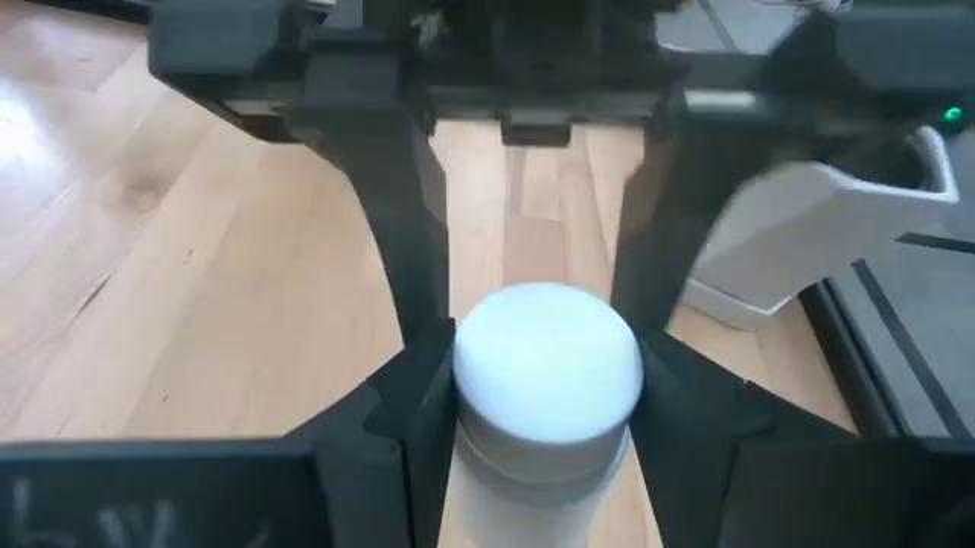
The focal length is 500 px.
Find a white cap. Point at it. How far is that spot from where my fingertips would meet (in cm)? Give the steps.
Where the fingertips would meet: pixel (533, 357), depth ≈ 10.9 cm
White cap: pixel (546, 350), depth ≈ 9.6 cm
Ahead = object depth - fingertip depth = 9.6 - 10.9 = -1.3 cm
Right of the fingertips ≈ 0.1 cm
Down from the fingertips ≈ -0.4 cm
Straight-line distance = √(ahead² + right² + down²) = √((-1.3)² + 0.1² + (-0.4)²) = 1.4 cm
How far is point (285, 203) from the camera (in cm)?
35.1
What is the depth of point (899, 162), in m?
0.282
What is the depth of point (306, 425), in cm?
6.5
